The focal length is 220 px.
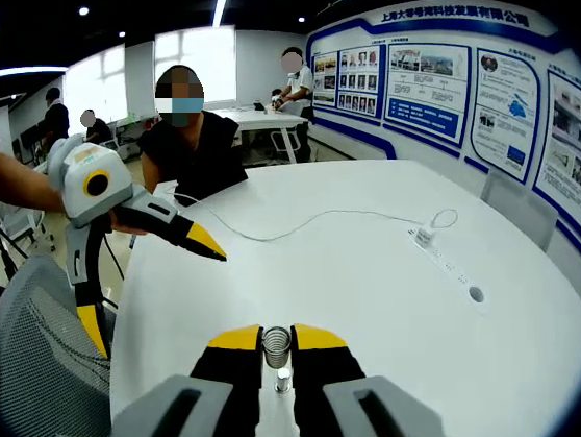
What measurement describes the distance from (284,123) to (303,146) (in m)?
0.579

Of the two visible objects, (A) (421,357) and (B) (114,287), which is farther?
(B) (114,287)

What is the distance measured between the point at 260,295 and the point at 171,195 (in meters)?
0.439

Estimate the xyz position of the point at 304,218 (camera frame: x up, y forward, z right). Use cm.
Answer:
(0.0, 48.2, 3.1)

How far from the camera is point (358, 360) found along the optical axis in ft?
0.713

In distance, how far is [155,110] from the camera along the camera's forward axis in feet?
10.945

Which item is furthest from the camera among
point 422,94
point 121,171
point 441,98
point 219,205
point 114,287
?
point 422,94

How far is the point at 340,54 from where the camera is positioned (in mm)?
2808

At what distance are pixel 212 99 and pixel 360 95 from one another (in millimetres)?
2779

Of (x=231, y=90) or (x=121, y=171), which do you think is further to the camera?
(x=231, y=90)

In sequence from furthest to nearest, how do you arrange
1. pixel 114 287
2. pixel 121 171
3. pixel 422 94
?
pixel 422 94 → pixel 114 287 → pixel 121 171

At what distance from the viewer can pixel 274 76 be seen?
12.656ft

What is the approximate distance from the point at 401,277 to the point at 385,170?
586 millimetres

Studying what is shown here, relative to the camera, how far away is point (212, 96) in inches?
144.22

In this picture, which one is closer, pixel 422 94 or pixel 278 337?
pixel 278 337

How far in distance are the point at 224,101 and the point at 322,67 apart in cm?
202.7

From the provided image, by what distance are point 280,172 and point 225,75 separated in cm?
406.3

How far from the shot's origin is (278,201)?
544mm

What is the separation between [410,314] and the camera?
0.270 metres

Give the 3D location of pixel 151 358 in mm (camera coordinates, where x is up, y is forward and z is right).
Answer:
(-176, 193, -172)

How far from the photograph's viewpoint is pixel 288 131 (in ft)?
7.460

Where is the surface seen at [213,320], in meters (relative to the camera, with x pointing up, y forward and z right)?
(-0.137, 0.259, -0.101)

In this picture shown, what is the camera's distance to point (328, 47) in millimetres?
3030
